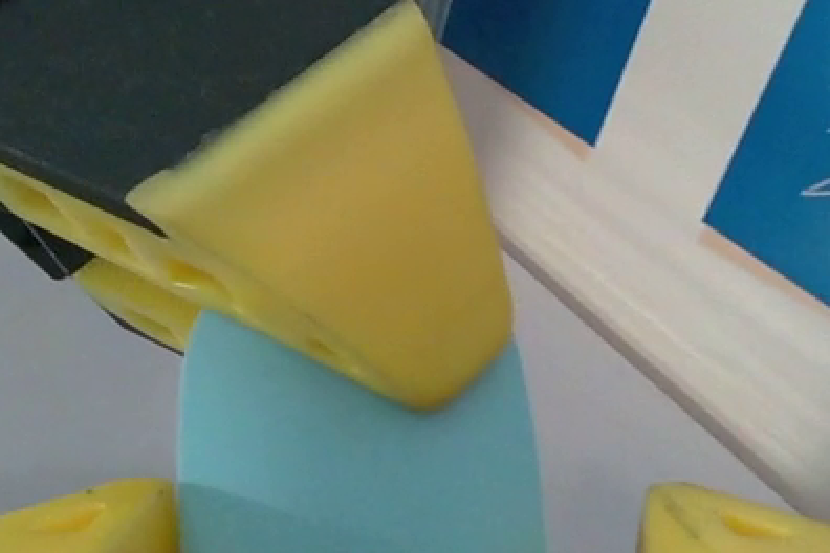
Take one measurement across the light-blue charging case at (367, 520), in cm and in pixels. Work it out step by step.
True size ≈ 3.8 cm
Edge pixels: (181, 520), (541, 520)
Size in pixels = 541 − 181 = 360 px
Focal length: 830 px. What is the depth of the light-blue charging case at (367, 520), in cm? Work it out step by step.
Depth = focal length × true size / size in pixels = 830 × 3.8 / 360 = 8.8 cm
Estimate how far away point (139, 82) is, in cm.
7.7
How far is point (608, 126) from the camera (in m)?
0.711
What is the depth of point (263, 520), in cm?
8.5
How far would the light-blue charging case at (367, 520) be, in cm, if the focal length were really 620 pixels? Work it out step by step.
Depth = focal length × true size / size in pixels = 620 × 3.8 / 360 = 6.5 cm
